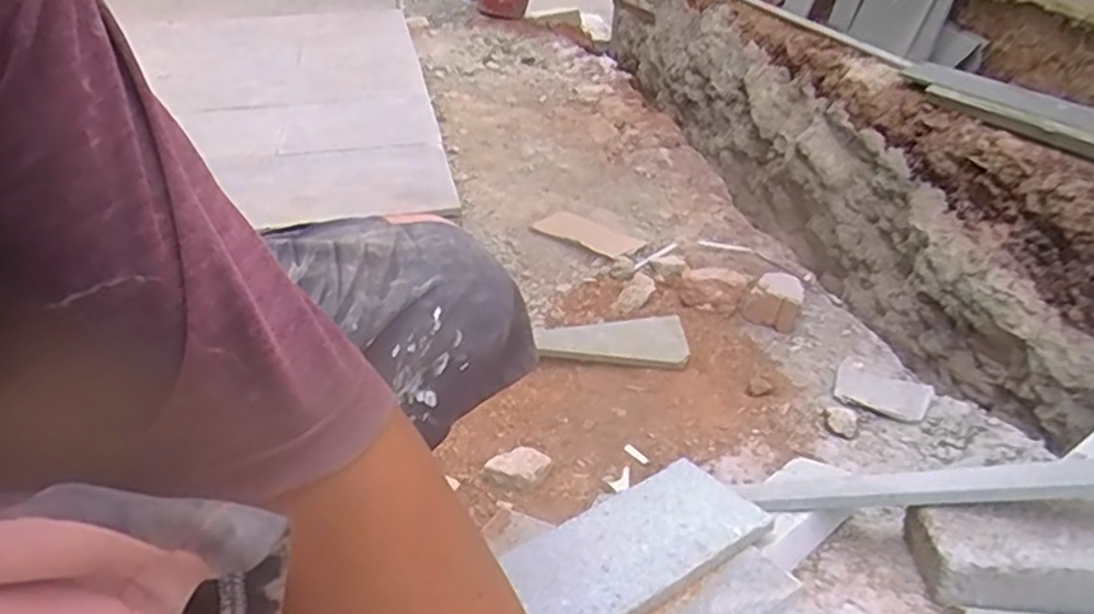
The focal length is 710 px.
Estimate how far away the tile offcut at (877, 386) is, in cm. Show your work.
Edges: (835, 375), (929, 408)
Physical size ≈ 13.9 cm
Apparent size = √((929 − 835)² + (408 − 375)²) = 100 px
Depth = focal length × physical size ÷ apparent size = 710 × 13.9 ÷ 100 = 98.7 cm
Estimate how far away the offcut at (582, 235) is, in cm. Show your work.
Edges: (543, 218), (636, 252)
Physical size ≈ 19.5 cm
Apparent size = √((636 − 543)² + (252 − 218)²) = 99 px
Depth = focal length × physical size ÷ apparent size = 710 × 19.5 ÷ 99 = 139.8 cm
